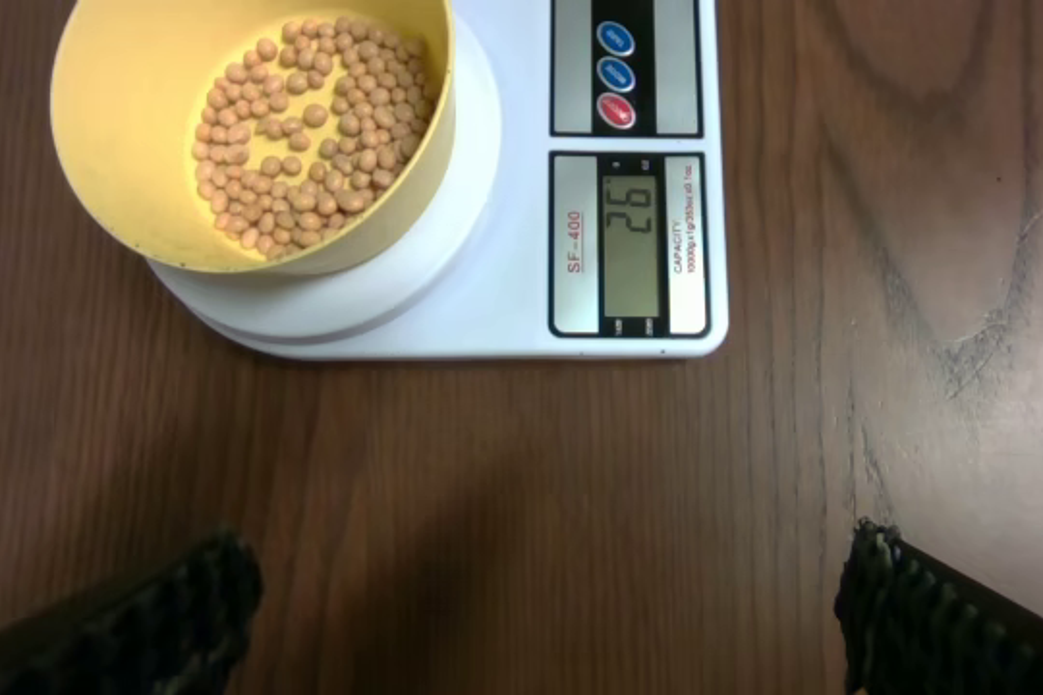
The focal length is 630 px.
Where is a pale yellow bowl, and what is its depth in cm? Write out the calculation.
Pixel: (147, 49)
Edges: (55, 137), (452, 137)
Apparent size = 452 - 55 = 397 px
Real size ~ 11.5 cm
Depth = focal length * real size / apparent size = 630 * 11.5 / 397 = 18.2 cm
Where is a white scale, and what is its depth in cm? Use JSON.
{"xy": [555, 263], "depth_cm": 21.8}
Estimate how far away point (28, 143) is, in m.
0.281
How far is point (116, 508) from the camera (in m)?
0.243
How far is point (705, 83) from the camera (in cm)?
23.3
